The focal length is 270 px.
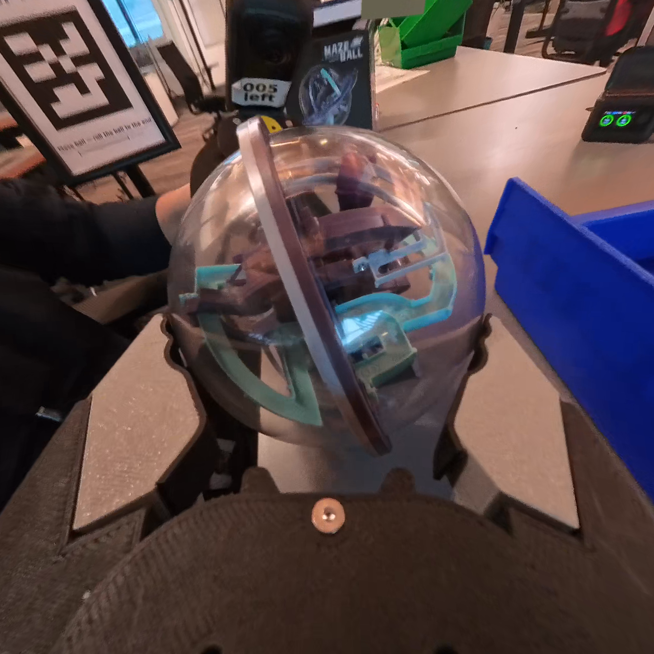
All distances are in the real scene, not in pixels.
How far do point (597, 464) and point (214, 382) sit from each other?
4.50 inches

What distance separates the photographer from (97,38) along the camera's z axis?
523 millimetres

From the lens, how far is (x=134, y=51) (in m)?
4.410

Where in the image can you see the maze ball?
(325,283)

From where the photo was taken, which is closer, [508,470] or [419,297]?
[508,470]

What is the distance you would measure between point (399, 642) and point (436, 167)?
53.1cm

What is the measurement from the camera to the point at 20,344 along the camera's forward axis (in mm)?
237

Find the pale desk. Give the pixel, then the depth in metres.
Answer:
(478, 117), 0.548 metres

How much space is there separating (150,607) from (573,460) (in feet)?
0.283

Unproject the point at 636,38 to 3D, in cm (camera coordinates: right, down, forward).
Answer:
(197.4, -184.4, 175.3)

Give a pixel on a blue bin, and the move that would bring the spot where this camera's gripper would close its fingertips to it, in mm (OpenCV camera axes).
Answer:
(584,290), offset (142, -6, -2)

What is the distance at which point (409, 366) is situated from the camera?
0.313 feet

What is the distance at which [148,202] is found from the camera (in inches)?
13.46

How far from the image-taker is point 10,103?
0.504 m

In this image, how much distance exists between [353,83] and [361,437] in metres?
0.610

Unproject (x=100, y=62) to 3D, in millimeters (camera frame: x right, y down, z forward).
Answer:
(-443, -517, 536)

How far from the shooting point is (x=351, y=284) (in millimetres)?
91

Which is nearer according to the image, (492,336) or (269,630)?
(269,630)

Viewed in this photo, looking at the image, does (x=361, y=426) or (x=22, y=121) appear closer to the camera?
(x=361, y=426)

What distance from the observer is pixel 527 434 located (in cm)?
6.9

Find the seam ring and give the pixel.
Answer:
(283, 254)
